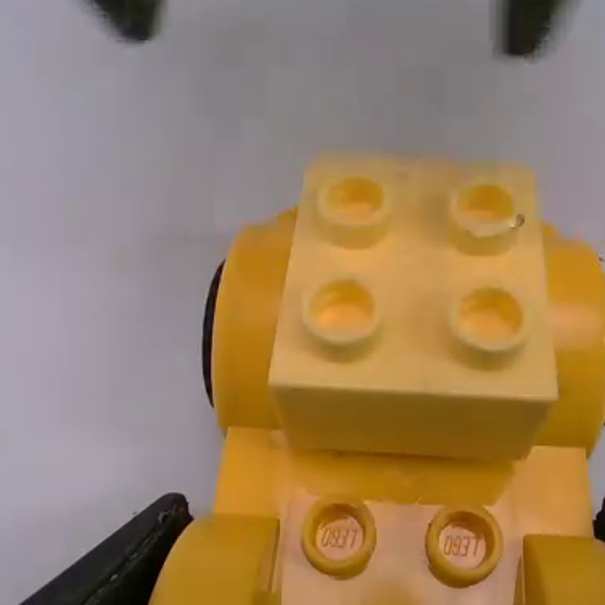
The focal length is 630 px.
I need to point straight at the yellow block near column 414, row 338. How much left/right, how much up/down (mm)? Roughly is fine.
3mm to the right, 37mm up
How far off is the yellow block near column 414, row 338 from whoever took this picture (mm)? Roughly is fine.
Approx. 72mm
